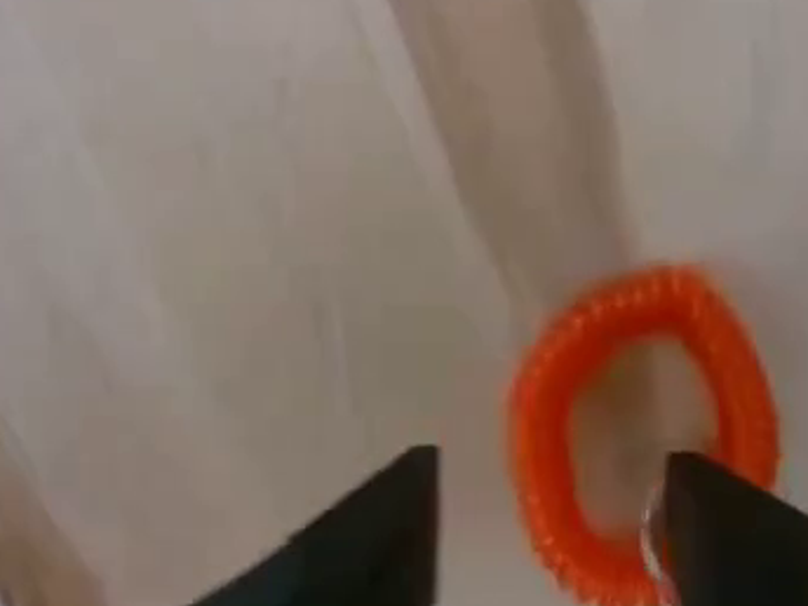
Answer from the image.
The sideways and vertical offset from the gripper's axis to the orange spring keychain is 0.013 m right and 0.025 m up.
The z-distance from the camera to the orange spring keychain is 0.109 m.
